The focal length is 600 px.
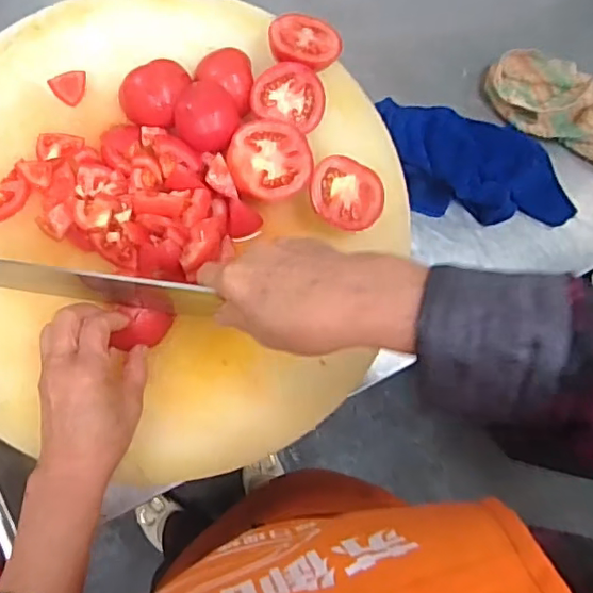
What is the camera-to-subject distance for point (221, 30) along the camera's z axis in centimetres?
55.0

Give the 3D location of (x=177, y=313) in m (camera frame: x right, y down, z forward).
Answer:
(-0.106, 0.013, 0.504)

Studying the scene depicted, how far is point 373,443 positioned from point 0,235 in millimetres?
1012

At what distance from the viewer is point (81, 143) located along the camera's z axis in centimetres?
50.4

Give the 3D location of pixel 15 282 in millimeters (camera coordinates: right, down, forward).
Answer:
(-236, -12, 462)

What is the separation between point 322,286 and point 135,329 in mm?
191

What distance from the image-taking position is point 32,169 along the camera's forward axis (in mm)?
477

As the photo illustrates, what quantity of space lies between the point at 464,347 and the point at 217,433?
23.8cm

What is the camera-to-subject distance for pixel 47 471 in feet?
1.315

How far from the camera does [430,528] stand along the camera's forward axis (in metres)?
0.286

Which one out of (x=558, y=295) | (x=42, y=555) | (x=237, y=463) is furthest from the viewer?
(x=237, y=463)

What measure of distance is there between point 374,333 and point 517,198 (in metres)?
0.366

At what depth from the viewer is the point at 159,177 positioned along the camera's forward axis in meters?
0.506

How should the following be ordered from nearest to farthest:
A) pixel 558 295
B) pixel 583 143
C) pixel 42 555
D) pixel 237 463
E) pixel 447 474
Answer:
pixel 558 295 < pixel 42 555 < pixel 237 463 < pixel 583 143 < pixel 447 474

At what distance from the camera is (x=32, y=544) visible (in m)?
0.378

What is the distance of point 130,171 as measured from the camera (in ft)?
1.642

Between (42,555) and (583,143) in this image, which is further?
(583,143)

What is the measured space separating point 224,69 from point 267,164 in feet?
0.348

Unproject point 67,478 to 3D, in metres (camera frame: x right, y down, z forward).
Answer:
(-0.157, 0.122, 0.390)

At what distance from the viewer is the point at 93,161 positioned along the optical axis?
50.1cm

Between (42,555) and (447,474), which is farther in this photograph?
(447,474)

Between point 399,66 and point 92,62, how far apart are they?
1.082 ft
